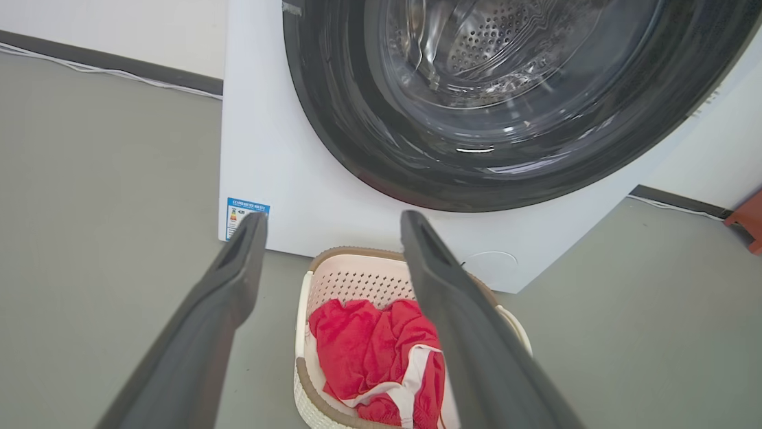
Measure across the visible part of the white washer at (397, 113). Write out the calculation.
True size ≈ 58.9 cm
Edges: (222, 113), (703, 113)
Apparent size = 703 − 222 = 481 px
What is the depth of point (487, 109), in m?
0.441
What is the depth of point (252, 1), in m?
0.354
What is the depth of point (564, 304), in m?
0.776
